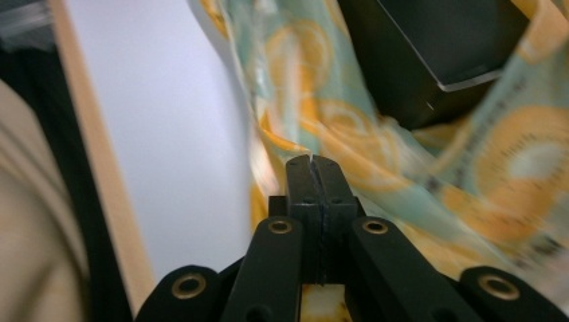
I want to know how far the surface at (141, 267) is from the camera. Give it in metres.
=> The depth is 0.127 metres.
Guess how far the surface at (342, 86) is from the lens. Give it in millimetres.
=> Looks like 129 millimetres.
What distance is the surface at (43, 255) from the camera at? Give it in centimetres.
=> 17.6 centimetres, roughly.
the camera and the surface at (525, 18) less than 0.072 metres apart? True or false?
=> False.
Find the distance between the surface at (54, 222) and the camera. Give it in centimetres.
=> Around 19.9 centimetres.
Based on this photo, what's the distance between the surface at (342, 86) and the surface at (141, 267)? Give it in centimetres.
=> Approximately 11.9 centimetres.
